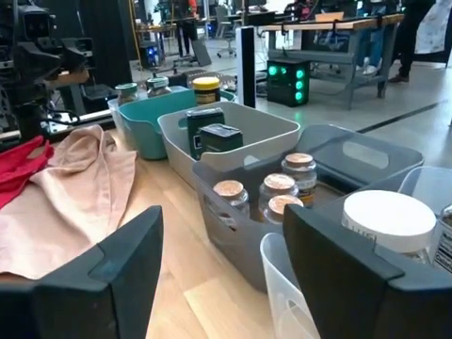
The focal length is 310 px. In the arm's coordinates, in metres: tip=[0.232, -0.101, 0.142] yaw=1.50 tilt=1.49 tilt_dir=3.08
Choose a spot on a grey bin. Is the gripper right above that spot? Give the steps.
Grey bin: pixel (358, 160)
Spot straight below the gripper: below the picture
Offset right in the picture ≈ 0.169 m
Offset up in the picture ≈ 0.232 m
Picture right, in the arm's axes = (cos(yaw), sin(yaw)) = (cos(1.50), sin(1.50)) = (0.071, 0.997)
Picture up, in the arm's axes = (-sin(yaw), cos(yaw)) = (-0.997, 0.071)
Move = offset right · picture right + offset up · picture up = 0.169 · (0.071, 0.997) + 0.232 · (-0.997, 0.071) = (-0.219, 0.185) m
Target = tip + move = (0.232, -0.101) + (-0.219, 0.185) = (0.013, 0.084) m
Length of the move = √((-0.219)² + 0.185²) = 0.287 m
Lined up (within 0.02 m)? 0.287 ≥ 0.02, so no
